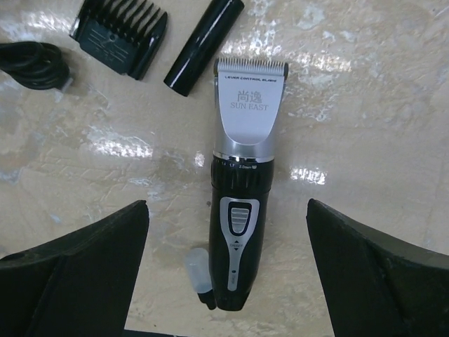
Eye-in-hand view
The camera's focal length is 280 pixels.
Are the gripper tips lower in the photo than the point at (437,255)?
No

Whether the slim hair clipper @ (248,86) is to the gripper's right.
Yes

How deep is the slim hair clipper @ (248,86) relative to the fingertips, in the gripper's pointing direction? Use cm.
About 5.9 cm

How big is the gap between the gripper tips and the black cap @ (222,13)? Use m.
About 0.112 m

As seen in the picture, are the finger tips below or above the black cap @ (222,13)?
Below

